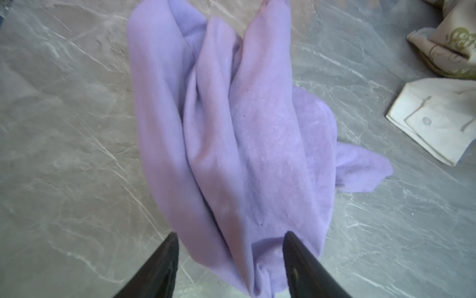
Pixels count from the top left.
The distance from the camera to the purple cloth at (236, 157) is 13 cm.
